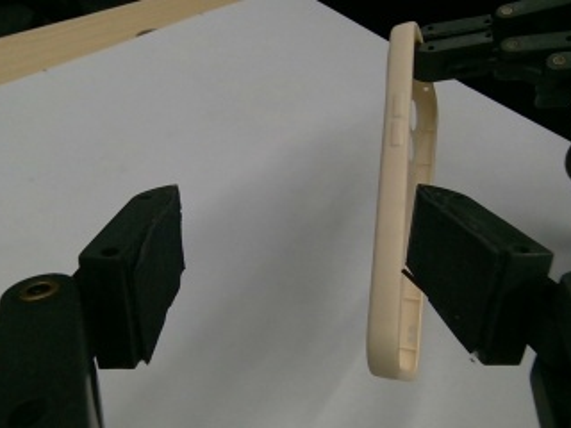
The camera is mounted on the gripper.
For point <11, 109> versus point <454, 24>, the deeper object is point <11, 109>.
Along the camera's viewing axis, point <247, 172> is 331 mm out.
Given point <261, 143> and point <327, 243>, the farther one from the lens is point <261, 143>.
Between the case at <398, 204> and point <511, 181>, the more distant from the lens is point <511, 181>.
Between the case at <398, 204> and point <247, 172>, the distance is 194 mm.
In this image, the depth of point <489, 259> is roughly 75 mm.
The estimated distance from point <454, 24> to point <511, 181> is 253 mm.
